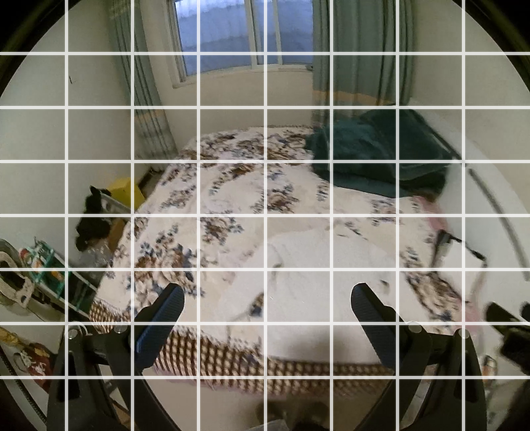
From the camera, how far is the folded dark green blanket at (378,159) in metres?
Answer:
0.887 m.
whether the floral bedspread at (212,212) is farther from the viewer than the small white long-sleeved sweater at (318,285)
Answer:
Yes.
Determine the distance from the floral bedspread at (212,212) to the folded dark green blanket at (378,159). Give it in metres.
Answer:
0.872 m.
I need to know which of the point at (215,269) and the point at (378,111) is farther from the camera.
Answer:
The point at (378,111).
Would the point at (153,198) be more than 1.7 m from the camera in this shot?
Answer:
No.
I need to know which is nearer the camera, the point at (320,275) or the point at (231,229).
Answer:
The point at (320,275).
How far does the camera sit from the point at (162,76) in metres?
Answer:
1.374 m.
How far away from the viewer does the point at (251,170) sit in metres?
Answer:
1.132 m.
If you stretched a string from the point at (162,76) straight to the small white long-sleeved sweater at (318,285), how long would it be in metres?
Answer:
2.120 m.
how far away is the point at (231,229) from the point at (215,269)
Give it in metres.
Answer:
0.202 m.
